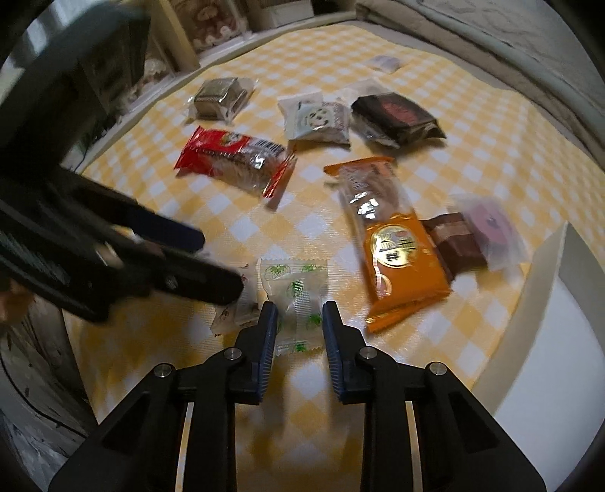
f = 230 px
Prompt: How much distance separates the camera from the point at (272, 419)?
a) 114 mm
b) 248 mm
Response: a

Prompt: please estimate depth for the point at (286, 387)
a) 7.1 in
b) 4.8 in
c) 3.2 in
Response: b

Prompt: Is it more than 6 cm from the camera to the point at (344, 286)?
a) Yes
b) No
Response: a

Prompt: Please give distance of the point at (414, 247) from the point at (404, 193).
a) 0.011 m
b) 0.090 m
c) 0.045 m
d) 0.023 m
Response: c

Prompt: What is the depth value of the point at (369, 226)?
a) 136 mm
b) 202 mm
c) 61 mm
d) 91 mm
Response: a

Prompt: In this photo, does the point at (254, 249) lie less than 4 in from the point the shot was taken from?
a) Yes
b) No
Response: b

